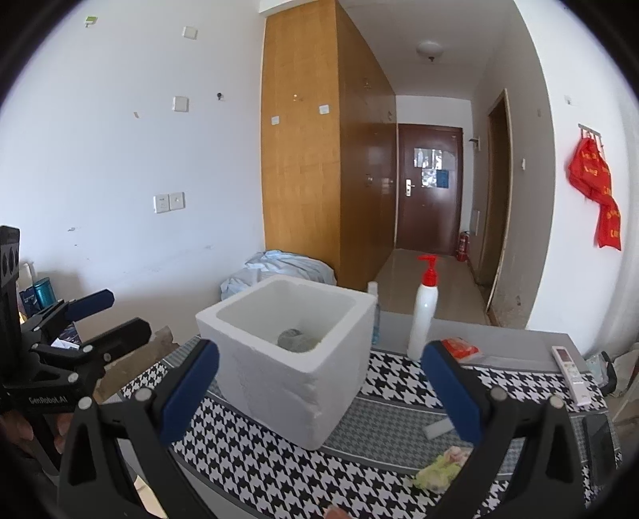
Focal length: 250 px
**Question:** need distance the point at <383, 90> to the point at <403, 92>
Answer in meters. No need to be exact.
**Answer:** Around 1.02 m

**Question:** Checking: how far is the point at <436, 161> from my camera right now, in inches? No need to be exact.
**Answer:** Around 124 in

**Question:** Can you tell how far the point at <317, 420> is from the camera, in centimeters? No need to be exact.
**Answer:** Around 23 cm

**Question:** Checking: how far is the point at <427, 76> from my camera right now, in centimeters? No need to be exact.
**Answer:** Around 213 cm

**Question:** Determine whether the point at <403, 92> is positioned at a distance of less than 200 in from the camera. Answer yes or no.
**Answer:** Yes

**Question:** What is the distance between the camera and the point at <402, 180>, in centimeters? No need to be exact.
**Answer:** Around 347 cm

